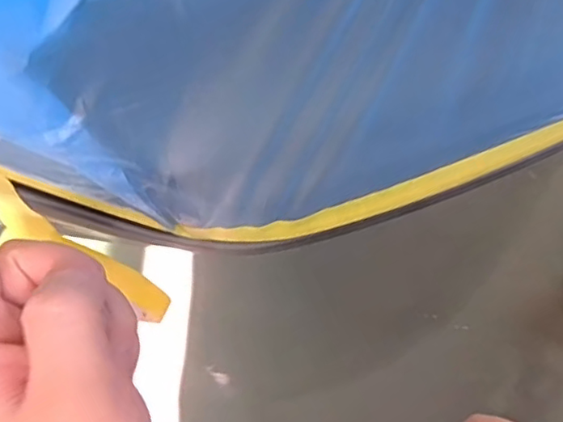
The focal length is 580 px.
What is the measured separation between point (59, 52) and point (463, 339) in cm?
67.8

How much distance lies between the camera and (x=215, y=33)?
182 mm

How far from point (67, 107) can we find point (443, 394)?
67.9 cm

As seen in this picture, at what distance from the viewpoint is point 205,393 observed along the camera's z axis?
2.303 feet

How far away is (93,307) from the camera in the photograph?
0.621ft

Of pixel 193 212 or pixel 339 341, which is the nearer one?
pixel 193 212

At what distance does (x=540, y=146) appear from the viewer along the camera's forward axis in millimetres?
292

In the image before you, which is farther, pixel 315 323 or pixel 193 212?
pixel 315 323

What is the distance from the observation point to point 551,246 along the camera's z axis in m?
0.736

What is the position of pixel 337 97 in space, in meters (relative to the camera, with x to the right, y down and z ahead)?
(0.020, -0.038, 0.203)

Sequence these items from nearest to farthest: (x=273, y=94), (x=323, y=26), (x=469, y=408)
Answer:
(x=323, y=26)
(x=273, y=94)
(x=469, y=408)

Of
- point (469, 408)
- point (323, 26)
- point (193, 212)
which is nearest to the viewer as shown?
point (323, 26)

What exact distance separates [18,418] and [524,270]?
0.678 m

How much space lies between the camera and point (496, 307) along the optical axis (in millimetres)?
720

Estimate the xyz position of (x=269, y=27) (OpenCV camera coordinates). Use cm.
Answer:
(-0.3, -5.3, 18.0)

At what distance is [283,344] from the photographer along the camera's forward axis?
78.7 centimetres

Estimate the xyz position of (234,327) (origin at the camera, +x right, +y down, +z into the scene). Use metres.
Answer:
(-0.065, 0.162, 0.785)

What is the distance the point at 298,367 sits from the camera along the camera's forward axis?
2.566ft

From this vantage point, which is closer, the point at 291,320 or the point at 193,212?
the point at 193,212

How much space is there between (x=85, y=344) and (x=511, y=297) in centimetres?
64.6

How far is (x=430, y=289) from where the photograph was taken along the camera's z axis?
758mm

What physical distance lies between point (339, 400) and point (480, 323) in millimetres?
221

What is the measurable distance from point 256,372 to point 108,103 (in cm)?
63.3
